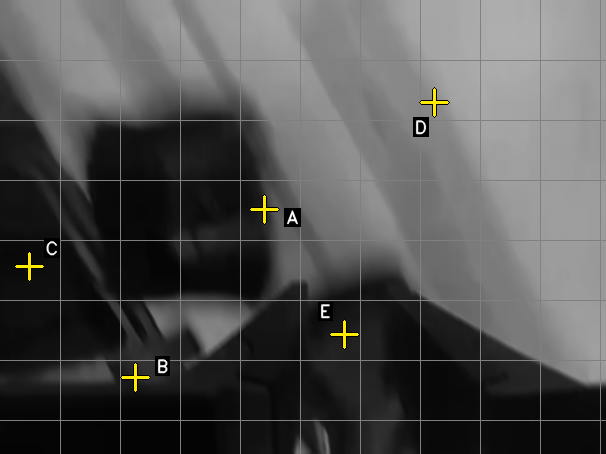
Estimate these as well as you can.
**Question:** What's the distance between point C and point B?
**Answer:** 85 mm

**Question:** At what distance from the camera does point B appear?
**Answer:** 223 mm

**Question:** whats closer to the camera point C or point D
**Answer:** point D

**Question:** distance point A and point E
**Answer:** 69 mm

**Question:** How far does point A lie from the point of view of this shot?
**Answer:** 197 mm

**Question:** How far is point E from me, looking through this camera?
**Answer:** 188 mm

